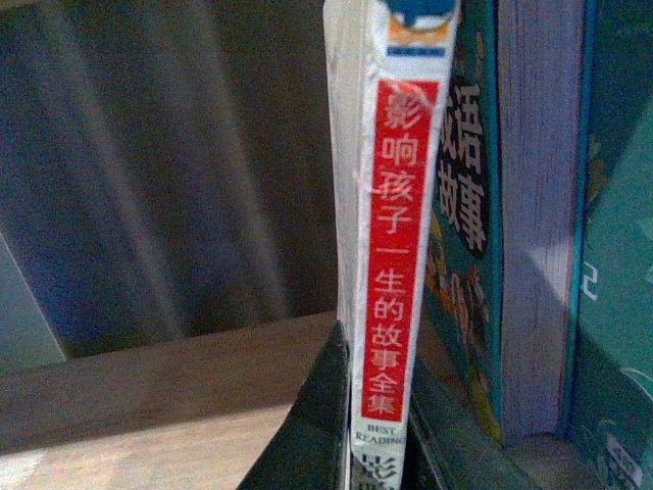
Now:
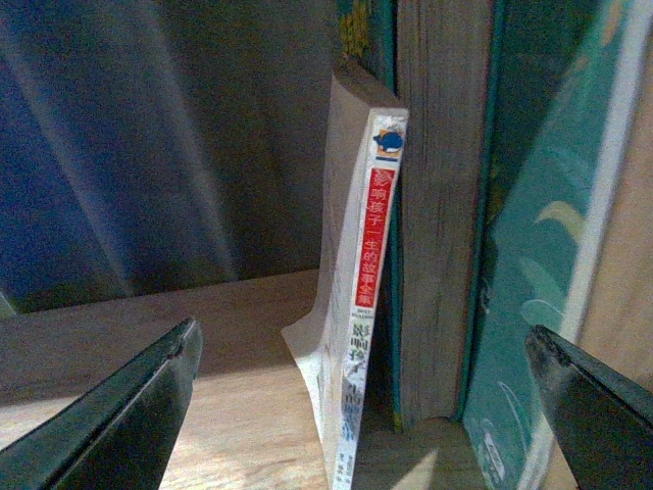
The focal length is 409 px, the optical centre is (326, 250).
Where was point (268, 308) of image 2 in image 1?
hidden
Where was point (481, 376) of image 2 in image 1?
[591, 373]
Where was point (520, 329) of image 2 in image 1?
[648, 300]
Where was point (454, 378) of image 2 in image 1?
[556, 383]
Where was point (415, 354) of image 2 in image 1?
[516, 357]
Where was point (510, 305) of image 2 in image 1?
[629, 278]
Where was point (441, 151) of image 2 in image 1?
[539, 134]
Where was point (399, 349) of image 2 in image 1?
[500, 351]
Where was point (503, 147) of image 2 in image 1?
[605, 121]
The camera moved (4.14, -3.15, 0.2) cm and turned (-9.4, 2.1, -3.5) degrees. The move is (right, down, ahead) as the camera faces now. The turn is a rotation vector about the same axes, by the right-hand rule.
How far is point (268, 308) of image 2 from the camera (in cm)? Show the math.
Match in image 1: hidden, so can't triangulate
Depth ≈ 40.2 cm
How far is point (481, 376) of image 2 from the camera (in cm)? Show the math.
Match in image 1: (591, 373)
Lens distortion: small
Without the rotation = (591, 373) rotated by (9.4, -2.1, 3.5) degrees = (556, 315)
Disparity in x = 556 − 481 = 75 px
Pixels from centre = 556 − 326 = 230 px
Depth = (focal length × move right − pixels from centre × move ahead) / disparity = (409 × 4.14 − 230 × 0.2) / 75 = (1693.26 − 46) / 75 = 1647.26 / 75 = 22.0 cm
